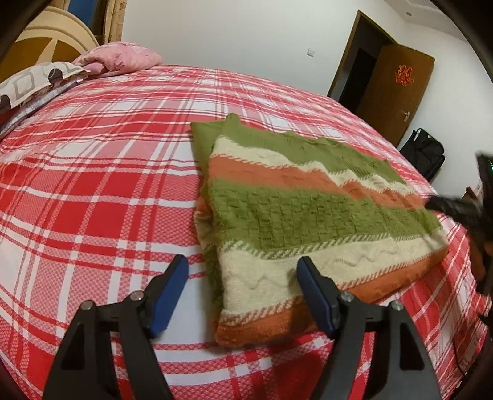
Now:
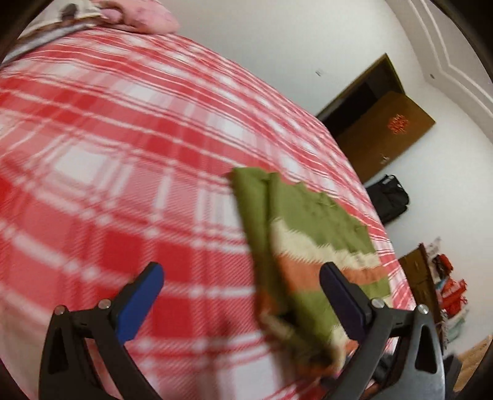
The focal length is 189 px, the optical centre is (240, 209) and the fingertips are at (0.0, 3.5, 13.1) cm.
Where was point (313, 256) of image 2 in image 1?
[286, 165]
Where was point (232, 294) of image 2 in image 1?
[169, 204]
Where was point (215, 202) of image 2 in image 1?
[171, 147]
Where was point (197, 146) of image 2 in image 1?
[166, 121]
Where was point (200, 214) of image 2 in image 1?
[155, 155]
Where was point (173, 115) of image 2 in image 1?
[148, 110]
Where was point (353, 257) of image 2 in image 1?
[367, 181]
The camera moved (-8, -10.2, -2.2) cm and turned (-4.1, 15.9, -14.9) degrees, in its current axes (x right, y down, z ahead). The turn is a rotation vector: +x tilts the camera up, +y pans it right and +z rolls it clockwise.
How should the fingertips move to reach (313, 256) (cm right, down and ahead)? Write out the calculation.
In image 1: (286, 165)
Lens distortion: small
Without the rotation = (286, 165) rotated by (4.1, -15.9, 14.9) degrees = (245, 159)
Parallax in y = 159 - 256 = -97 px
Pixels from centre = 159 - 209 = -50 px
Depth = (focal length * move down - pixels from centre * move ahead) / parallax = (189 * (-10.2) - (-50) * (-2.2)) / (-97) = (-1927.8 - 110) / (-97) = -2037.8 / (-97) = 21.0 cm
Right of the camera ~ 8.8 cm
Down from the camera ~ 5.6 cm
Offset = (right, down, depth) - fingertips = (8.8, 5.6, 21.0) - (0.0, 3.5, 13.1) = (8.8, 2.1, 7.9) cm
If I closed now, would that point be between the fingertips? no
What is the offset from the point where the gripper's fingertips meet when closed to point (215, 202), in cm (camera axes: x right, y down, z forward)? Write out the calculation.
In image 1: (171, 147)
Lens distortion: too large to triangulate
Depth by eye ~ 18.7 cm
Right of the camera ~ -2.6 cm
Down from the camera ~ -0.8 cm
Offset = (right, down, depth) - fingertips = (-2.6, -0.8, 18.7) - (0.0, 3.5, 13.1) = (-2.6, -4.3, 5.6) cm
If I closed now, would that point be between the fingertips? no
